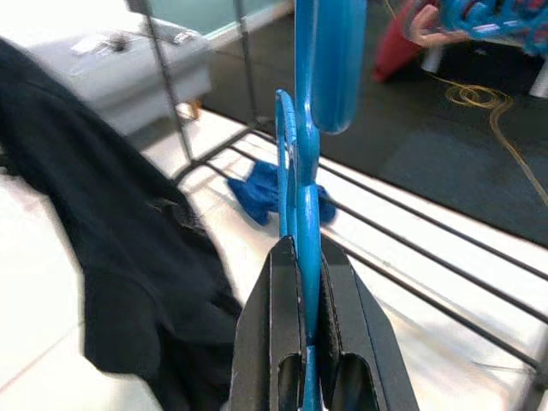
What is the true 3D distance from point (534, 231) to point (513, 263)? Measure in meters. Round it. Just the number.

0.21

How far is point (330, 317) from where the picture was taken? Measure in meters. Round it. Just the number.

0.07

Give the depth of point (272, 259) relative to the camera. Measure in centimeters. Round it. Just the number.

8

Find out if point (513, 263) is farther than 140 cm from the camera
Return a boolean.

False

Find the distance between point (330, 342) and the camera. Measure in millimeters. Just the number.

70

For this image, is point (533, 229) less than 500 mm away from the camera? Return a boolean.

False

